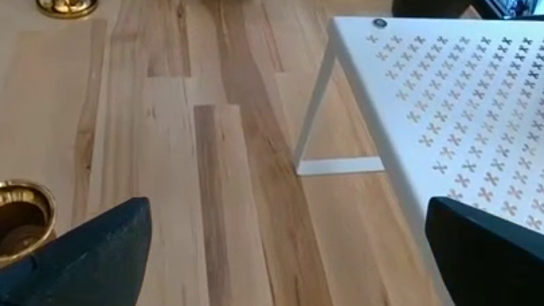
**Tell the distance of the fingers tips to the gold holder seen at (4,223). In m, please.**
0.119

